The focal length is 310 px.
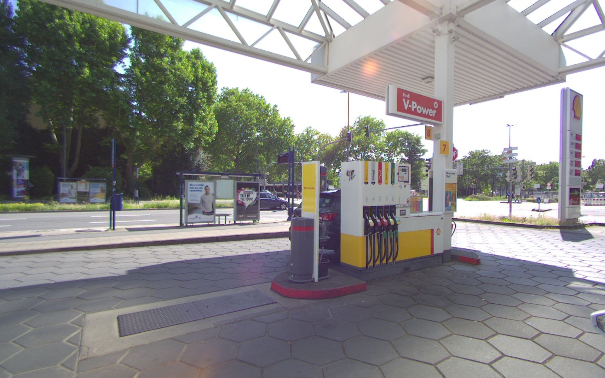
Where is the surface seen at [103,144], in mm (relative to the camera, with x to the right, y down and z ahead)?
(-26432, -5949, 40674)

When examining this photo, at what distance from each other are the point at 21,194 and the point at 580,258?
4178 cm

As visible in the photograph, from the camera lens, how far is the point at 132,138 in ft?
115

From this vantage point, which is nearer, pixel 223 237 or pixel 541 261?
pixel 541 261

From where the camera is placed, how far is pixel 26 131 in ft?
119

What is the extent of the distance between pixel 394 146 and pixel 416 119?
65785 mm

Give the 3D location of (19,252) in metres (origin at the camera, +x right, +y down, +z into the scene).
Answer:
(-6.37, 1.31, 6.93)

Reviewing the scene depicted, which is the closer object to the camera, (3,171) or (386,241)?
(386,241)

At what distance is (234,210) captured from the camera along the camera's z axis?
48.7ft

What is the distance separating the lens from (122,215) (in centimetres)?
1812

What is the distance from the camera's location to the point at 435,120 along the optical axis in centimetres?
648

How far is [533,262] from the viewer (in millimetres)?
6498

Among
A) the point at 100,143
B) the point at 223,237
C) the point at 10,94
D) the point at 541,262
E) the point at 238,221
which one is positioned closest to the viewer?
the point at 541,262

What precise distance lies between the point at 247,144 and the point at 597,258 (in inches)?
2010

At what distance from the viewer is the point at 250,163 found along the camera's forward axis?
2381 inches

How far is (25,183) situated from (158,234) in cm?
3115

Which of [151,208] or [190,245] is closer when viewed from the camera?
[190,245]

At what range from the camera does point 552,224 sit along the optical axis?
12822 millimetres

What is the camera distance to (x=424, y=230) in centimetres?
602

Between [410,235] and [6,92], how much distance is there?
131 feet

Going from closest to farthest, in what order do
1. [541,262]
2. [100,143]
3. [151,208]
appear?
1. [541,262]
2. [151,208]
3. [100,143]

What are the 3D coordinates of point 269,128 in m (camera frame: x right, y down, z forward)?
(-6.94, -11.75, 60.81)

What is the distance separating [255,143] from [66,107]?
27366 millimetres
